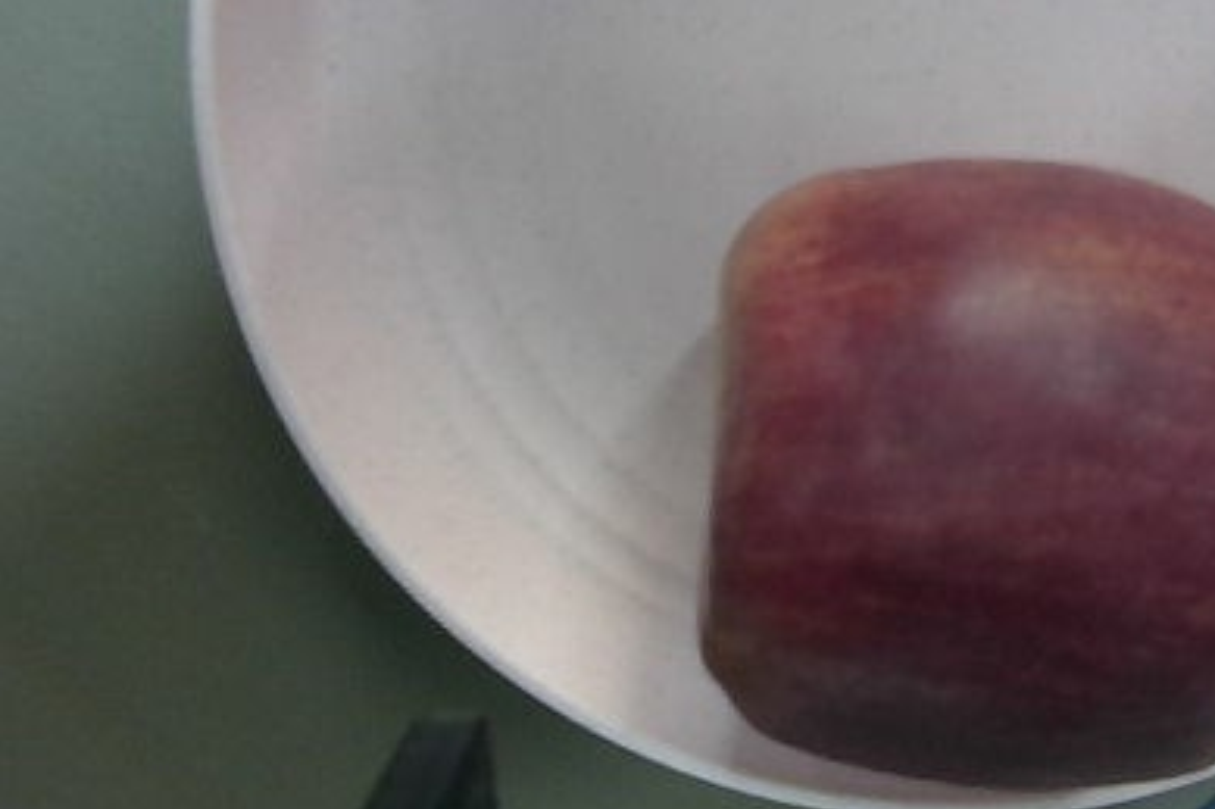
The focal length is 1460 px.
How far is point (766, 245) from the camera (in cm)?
16.7
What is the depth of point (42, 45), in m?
0.210
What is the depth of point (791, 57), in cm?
20.4
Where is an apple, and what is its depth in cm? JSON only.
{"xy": [1016, 454], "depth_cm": 14.8}
